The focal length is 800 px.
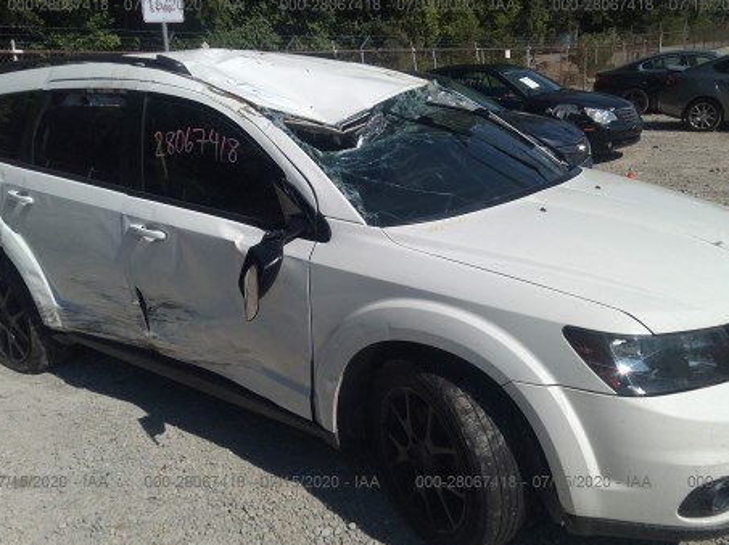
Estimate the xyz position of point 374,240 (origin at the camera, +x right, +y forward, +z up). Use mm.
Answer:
(37, 3010, 120)

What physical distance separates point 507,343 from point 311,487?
4.54 feet

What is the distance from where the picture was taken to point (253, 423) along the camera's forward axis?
4.15 m

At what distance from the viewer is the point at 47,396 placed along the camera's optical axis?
4.55 m

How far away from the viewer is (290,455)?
3821 millimetres

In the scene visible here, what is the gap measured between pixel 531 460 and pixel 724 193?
7.72 metres

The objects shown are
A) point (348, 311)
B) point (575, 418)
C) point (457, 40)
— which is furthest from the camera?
point (457, 40)

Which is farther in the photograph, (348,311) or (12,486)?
(12,486)

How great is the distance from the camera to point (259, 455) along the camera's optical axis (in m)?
3.83

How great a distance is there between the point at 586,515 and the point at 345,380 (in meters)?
1.01

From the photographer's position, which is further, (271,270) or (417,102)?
(417,102)

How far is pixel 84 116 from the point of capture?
164 inches

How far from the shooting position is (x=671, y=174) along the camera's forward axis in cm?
1083

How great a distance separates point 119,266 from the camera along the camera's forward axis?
3.89m

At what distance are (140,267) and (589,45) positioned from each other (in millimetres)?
29737

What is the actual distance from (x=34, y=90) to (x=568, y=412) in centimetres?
345

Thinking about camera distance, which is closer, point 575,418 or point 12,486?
point 575,418

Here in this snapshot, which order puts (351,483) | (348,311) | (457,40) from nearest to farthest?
(348,311)
(351,483)
(457,40)

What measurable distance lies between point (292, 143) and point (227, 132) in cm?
34

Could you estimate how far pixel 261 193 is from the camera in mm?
3351

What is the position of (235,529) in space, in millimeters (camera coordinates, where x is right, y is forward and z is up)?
(-520, 3268, -1043)

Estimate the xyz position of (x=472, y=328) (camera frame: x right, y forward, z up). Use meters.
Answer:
(0.36, 2.65, -0.19)

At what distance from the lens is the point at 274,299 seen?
3.24 m
